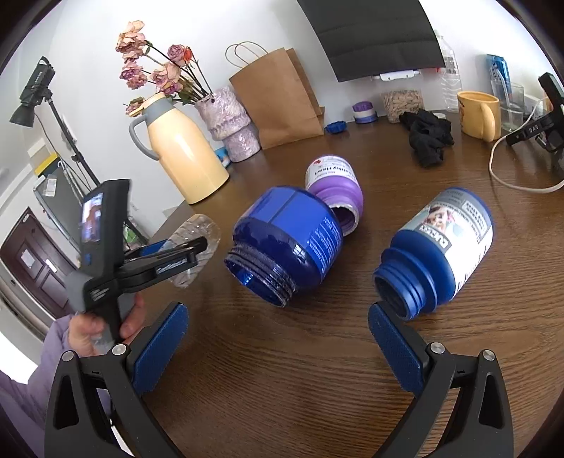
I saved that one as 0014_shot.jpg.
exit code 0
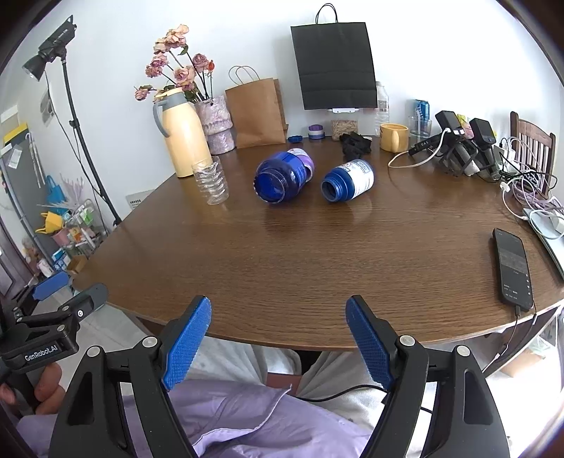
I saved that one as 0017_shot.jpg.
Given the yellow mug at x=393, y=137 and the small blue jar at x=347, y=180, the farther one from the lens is the yellow mug.
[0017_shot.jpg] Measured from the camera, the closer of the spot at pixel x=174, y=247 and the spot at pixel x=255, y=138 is the spot at pixel x=174, y=247.
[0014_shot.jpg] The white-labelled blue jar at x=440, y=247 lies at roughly 10.0 cm from the camera.
